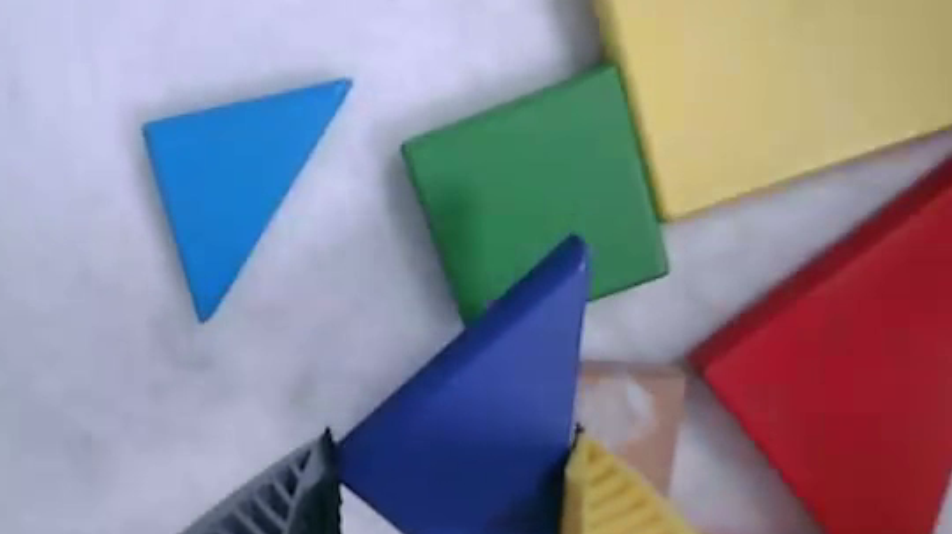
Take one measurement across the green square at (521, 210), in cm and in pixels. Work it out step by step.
Real size ≈ 3.5 cm
Opposite edges: (435, 241), (643, 167)
Size in pixels = sqrt((643 - 435)^2 + (241 - 167)^2) = 221 px
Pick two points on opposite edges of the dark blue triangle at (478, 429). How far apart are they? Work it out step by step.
Real size ≈ 2.9 cm
Opposite edges: (369, 416), (568, 441)
Size in pixels = sqrt((568 - 369)^2 + (441 - 416)^2) = 201 px
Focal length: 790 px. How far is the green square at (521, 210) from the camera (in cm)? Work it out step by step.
Depth = focal length * real size / size in pixels = 790 * 3.5 / 221 = 12.5 cm
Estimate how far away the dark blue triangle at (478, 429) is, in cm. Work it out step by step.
Depth = focal length * real size / size in pixels = 790 * 2.9 / 201 = 11.4 cm
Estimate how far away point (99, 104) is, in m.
0.13
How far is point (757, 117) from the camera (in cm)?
12.4
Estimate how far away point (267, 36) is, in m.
0.13
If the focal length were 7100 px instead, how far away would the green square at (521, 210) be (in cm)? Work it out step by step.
Depth = focal length * real size / size in pixels = 7100 * 3.5 / 221 = 112.4 cm
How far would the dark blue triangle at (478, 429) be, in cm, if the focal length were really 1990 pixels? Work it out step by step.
Depth = focal length * real size / size in pixels = 1990 * 2.9 / 201 = 28.7 cm
